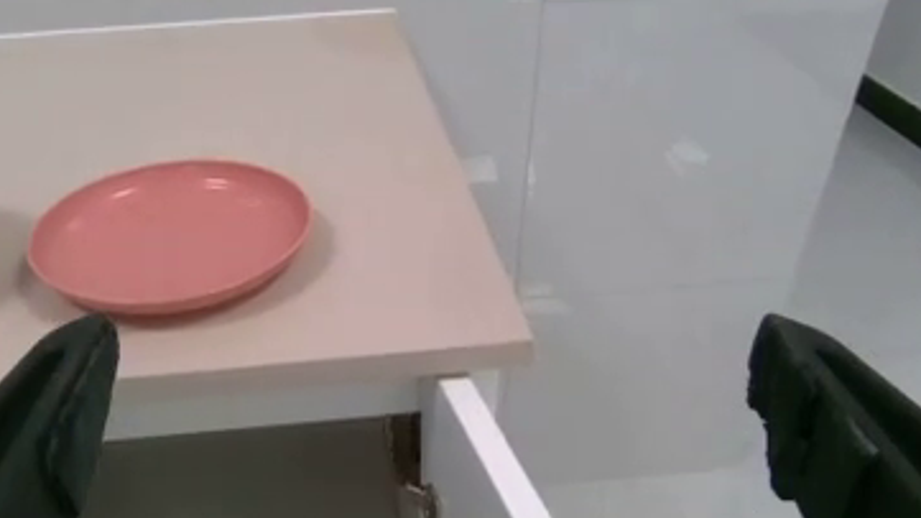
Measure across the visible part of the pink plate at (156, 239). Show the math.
Physical size ~ 16.7 cm
Endpoints: (28, 251), (310, 225)
Size in the image = sqrt((310 - 28)**2 + (251 - 225)**2) = 283 px
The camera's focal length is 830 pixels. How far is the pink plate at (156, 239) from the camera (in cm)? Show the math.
Depth = focal length * physical size / size in the image = 830 * 16.7 / 283 = 49.0 cm
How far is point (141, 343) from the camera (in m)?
0.44
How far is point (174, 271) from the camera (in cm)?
49.6
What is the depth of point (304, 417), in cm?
46.6
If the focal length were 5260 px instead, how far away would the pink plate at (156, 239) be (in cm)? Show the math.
Depth = focal length * physical size / size in the image = 5260 * 16.7 / 283 = 310.4 cm
